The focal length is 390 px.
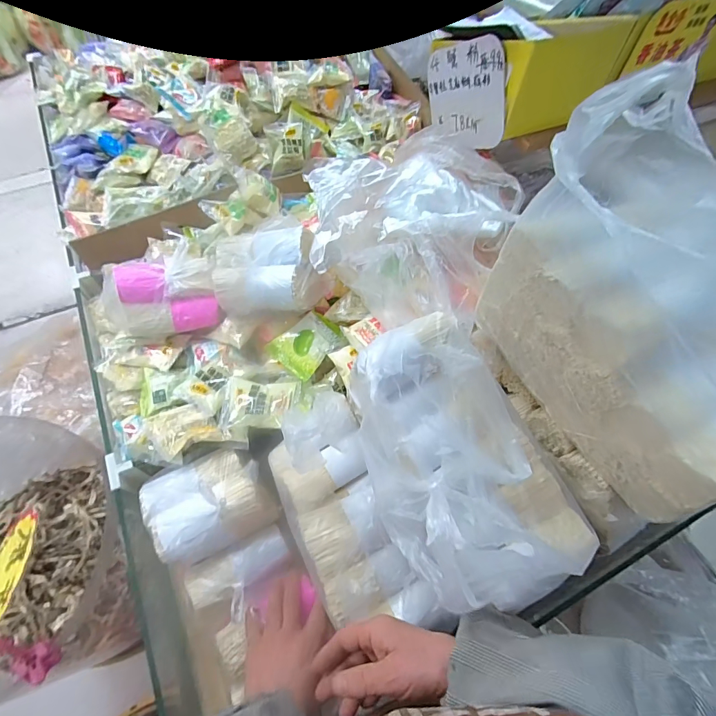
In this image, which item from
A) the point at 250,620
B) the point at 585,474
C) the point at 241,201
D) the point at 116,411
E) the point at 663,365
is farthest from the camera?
the point at 241,201

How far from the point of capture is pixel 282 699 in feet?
1.348

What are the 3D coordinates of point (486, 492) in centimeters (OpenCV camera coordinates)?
(13.2, 13.8, 39.9)

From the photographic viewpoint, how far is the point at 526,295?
42.5 centimetres

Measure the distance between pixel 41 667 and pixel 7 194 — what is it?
2.575 meters

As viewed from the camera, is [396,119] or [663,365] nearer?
[663,365]

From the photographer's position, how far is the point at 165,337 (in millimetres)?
607

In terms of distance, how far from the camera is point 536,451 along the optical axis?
44.0cm

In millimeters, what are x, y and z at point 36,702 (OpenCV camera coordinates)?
(-810, 867, 976)

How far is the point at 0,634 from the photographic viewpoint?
72.8 centimetres

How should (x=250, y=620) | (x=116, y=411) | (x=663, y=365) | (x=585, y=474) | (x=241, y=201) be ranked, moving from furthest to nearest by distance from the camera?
(x=241, y=201) → (x=116, y=411) → (x=250, y=620) → (x=585, y=474) → (x=663, y=365)

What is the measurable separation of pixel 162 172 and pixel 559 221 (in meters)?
0.740

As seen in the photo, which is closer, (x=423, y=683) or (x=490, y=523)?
(x=423, y=683)

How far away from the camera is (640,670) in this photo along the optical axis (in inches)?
12.44

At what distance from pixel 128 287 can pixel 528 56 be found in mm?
687

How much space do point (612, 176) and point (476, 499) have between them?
38.3 cm

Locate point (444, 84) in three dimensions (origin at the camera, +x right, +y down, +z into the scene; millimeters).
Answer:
(164, -517, 733)

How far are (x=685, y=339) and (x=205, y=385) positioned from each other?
54.5 cm

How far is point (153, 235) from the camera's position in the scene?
710 mm

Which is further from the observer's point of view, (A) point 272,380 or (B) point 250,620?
(A) point 272,380

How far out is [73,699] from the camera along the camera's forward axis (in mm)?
999

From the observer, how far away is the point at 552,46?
0.703 m

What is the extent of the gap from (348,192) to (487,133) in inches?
12.45
